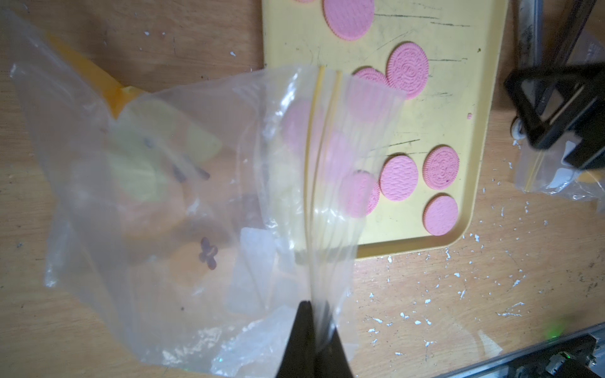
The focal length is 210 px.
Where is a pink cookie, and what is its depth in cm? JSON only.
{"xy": [408, 60], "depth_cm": 19.2}
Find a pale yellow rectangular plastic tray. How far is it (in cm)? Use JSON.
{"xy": [457, 29], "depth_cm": 19.9}
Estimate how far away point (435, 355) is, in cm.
29.3
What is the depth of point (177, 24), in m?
0.145
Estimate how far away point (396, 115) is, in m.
0.194
